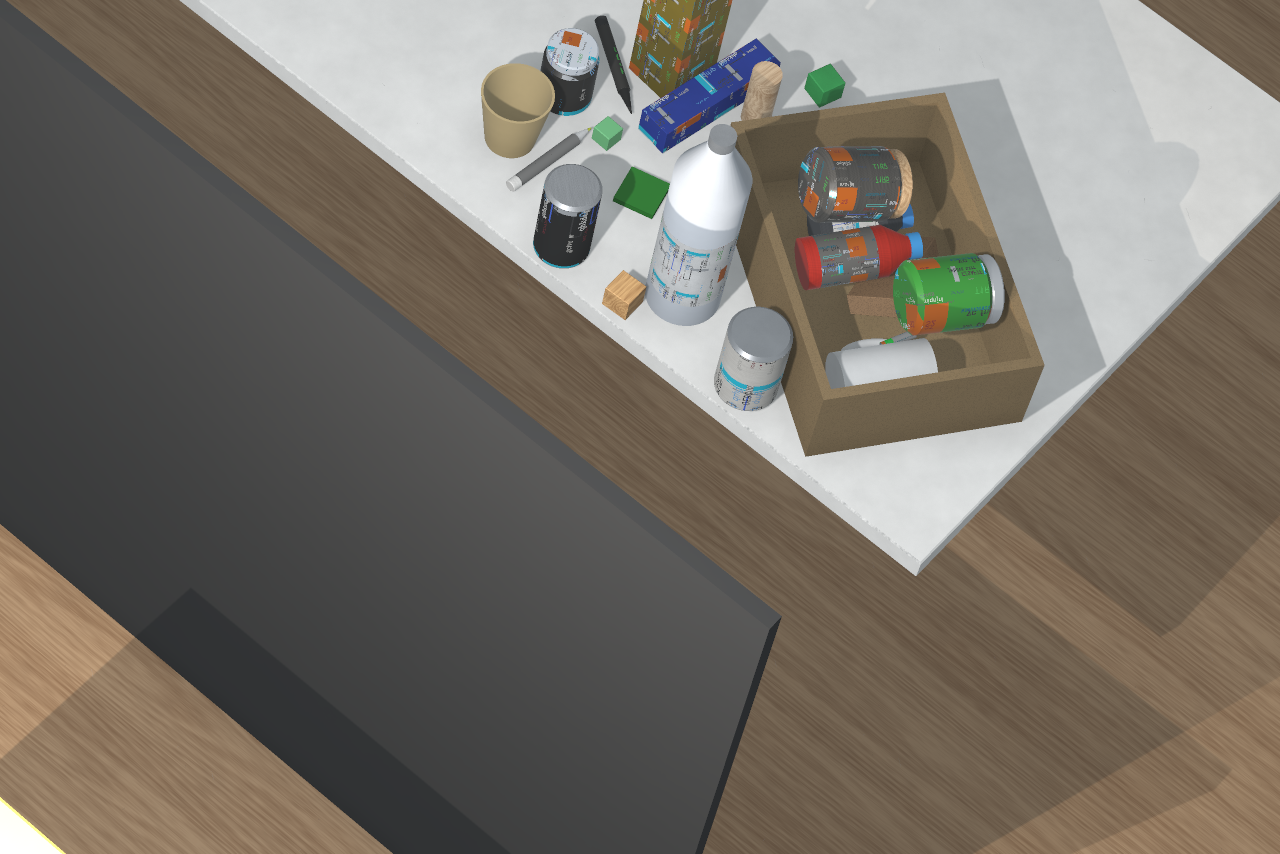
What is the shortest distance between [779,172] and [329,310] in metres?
0.727

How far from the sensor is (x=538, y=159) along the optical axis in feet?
15.486

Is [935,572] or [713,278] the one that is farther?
[935,572]

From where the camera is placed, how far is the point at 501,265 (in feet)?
18.102

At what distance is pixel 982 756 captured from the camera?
5.218 metres

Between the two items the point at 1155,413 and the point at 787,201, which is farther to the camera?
the point at 1155,413

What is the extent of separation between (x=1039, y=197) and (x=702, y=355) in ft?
1.570

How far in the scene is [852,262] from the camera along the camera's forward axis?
4.597 m

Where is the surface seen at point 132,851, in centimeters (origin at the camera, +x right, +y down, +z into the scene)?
(-62.1, 52.0, 498.9)

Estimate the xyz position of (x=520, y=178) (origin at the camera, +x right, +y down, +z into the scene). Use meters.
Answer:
(-0.138, -0.287, 4.702)

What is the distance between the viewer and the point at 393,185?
5.563 meters

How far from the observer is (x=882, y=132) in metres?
4.732

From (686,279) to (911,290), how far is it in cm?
25.2

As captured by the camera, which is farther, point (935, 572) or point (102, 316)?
point (935, 572)

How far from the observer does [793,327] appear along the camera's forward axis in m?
4.539

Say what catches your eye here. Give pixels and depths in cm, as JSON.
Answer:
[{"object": "cube", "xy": [607, 133], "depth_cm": 474.0}, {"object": "block", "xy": [824, 85], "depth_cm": 481.0}]

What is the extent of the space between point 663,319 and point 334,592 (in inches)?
19.28

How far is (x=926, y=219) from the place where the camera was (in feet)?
15.627
